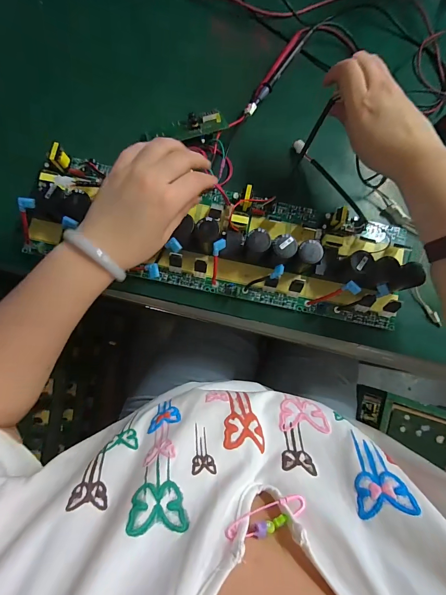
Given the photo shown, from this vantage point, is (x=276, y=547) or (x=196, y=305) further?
(x=196, y=305)

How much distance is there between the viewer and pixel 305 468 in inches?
9.57

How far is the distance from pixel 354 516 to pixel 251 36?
642mm

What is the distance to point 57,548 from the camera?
17.5cm

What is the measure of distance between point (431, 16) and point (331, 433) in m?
0.598

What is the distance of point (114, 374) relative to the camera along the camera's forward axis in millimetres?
988

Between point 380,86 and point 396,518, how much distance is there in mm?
364

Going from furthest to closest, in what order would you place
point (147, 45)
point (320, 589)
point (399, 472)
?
point (147, 45), point (399, 472), point (320, 589)

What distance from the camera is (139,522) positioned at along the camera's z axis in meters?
0.183

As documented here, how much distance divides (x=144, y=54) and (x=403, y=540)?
64.0 centimetres

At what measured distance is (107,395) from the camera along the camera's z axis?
0.954 metres

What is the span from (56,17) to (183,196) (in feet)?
1.309

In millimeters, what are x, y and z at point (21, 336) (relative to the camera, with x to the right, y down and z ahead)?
(-169, 33, 253)

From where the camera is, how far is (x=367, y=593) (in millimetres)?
172

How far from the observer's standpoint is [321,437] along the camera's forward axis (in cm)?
26.4

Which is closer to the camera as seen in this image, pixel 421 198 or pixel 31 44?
pixel 421 198

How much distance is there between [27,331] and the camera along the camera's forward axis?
0.830 feet

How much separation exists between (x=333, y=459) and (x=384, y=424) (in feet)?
2.029

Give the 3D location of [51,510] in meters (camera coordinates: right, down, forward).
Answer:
(-0.109, 0.135, 0.190)

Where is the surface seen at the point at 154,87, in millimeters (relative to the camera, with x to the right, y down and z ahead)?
(-112, -342, 492)

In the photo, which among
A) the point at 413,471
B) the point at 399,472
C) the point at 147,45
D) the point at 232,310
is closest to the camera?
the point at 399,472

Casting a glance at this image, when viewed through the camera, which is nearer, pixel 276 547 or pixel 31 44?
pixel 276 547

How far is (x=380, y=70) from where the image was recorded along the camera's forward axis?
29.3cm
